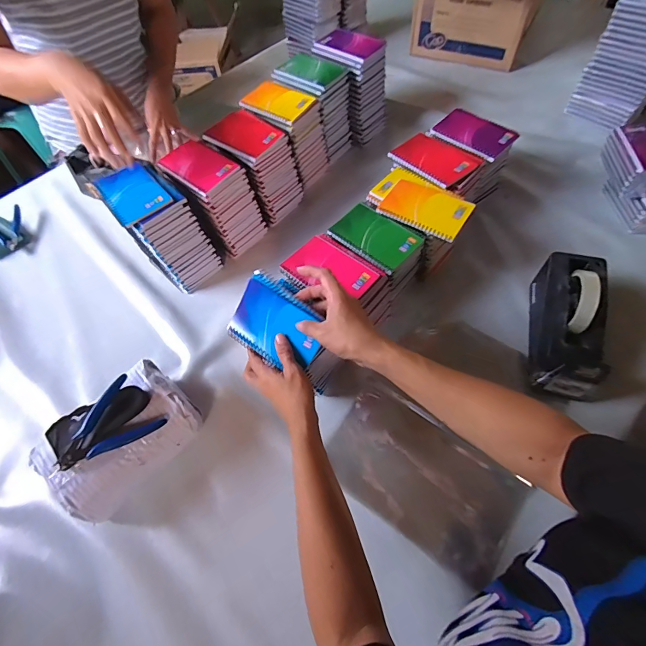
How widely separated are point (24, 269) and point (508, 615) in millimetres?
937

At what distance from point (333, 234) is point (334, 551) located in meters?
0.425

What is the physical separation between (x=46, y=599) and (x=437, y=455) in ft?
1.808

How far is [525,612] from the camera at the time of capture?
263 mm

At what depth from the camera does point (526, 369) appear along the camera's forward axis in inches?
21.81

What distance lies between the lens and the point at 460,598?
0.429m

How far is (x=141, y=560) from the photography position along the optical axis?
0.481 m

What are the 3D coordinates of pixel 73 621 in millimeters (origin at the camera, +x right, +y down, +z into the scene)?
(-307, 368, 453)

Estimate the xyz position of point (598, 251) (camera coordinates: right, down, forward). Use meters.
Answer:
(0.472, -0.122, 0.629)

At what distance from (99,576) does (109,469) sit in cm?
15.2

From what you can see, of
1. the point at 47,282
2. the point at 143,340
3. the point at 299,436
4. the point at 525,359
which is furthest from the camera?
the point at 47,282

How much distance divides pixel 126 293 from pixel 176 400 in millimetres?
315

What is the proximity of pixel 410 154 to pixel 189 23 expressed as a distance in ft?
7.031

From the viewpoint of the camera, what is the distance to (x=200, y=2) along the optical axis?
200.4 centimetres

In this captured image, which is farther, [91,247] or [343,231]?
[91,247]

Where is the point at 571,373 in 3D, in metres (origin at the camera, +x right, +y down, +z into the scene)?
(0.327, 0.066, 0.484)

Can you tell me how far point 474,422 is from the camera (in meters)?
0.356

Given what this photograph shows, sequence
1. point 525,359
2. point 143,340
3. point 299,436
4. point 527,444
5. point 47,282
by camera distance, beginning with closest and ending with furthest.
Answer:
point 527,444 → point 299,436 → point 525,359 → point 143,340 → point 47,282

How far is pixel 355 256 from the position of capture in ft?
1.812

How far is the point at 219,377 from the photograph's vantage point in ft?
1.983

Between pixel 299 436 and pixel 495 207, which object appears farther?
pixel 495 207

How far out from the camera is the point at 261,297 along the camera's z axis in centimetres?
48.6

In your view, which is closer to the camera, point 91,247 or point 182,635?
point 182,635
